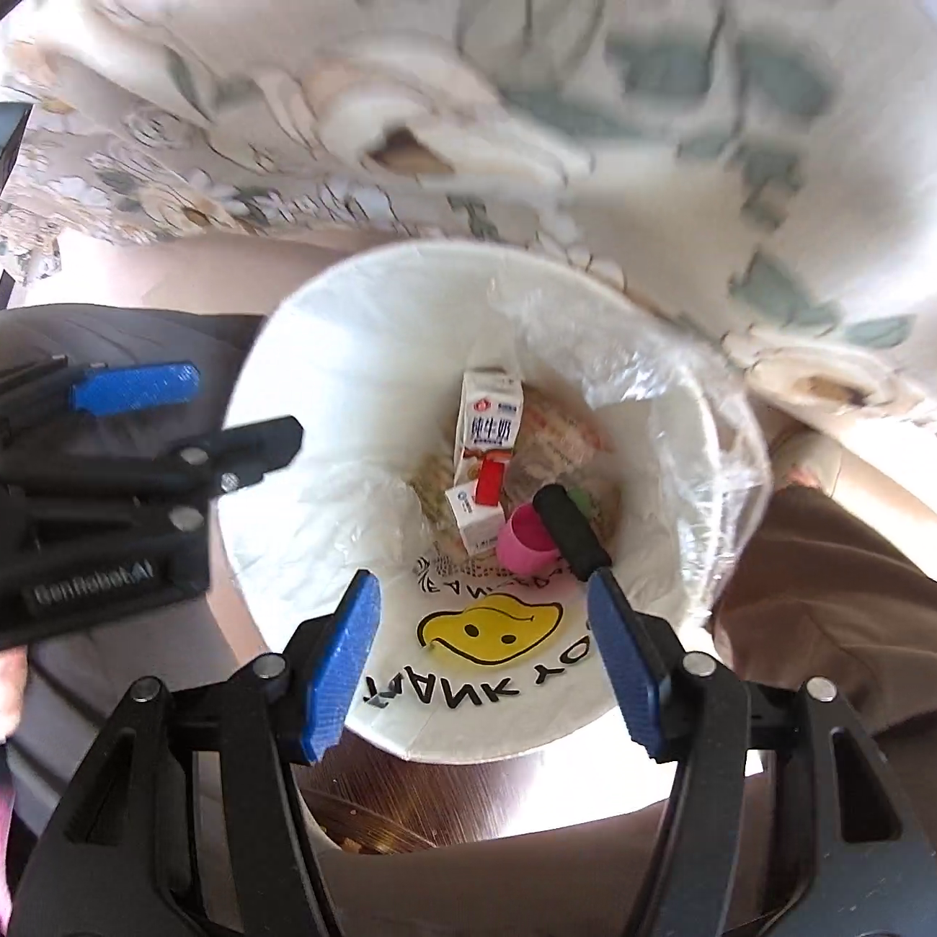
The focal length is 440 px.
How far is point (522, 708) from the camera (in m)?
0.21
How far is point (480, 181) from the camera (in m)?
0.10
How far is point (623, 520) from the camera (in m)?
0.36
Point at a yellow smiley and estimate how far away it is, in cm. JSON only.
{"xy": [496, 629], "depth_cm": 29.7}
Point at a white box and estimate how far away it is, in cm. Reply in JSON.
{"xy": [480, 522], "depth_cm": 39.1}
